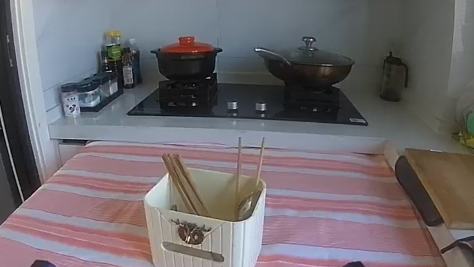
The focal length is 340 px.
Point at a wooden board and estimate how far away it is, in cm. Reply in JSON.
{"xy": [462, 189], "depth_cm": 53.4}
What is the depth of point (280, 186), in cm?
73.3
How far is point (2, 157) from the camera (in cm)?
105.0
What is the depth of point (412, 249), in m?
0.510
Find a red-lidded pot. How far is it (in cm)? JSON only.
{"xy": [187, 57], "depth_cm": 108.9}
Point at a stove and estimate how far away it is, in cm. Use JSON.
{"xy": [247, 104], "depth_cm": 110.3}
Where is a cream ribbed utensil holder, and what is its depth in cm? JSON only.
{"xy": [206, 241], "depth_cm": 45.5}
